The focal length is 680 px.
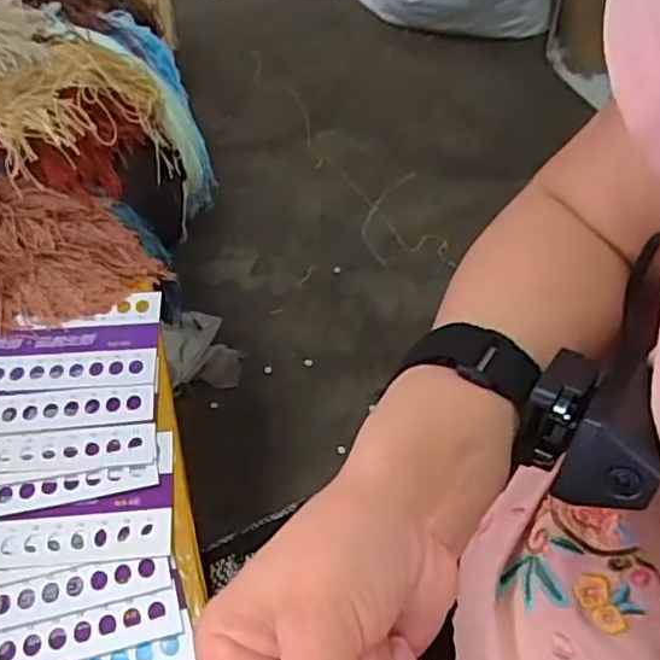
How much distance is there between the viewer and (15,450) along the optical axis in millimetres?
395

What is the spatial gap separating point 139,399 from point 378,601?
271 millimetres

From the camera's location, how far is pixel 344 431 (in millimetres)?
1079

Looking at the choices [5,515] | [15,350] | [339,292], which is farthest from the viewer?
[339,292]

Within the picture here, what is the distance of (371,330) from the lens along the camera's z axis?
122.1 centimetres

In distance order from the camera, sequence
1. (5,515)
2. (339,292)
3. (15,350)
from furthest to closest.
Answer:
(339,292), (15,350), (5,515)

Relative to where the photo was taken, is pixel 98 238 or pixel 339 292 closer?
pixel 98 238

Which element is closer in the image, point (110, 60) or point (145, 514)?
point (145, 514)

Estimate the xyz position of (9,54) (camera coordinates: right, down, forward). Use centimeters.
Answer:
(-19.6, -16.4, 41.5)

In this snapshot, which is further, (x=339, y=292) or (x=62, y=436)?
(x=339, y=292)

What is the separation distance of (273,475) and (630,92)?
0.829 meters

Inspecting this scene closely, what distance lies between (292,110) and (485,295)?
1.220 m

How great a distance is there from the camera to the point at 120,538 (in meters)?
0.365

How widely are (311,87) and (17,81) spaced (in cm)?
111.2

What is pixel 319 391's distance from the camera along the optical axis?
112.1cm

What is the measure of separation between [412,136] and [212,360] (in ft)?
2.110

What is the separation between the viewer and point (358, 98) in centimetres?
149.4

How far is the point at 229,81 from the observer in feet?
4.760

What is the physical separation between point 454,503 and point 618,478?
5.3cm

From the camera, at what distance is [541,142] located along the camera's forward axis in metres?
1.532

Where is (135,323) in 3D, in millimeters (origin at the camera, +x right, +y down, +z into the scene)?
(-138, -2, 467)

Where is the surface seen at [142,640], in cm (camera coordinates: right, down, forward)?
(-9.8, 16.2, 33.0)

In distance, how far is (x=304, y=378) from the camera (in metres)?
1.135
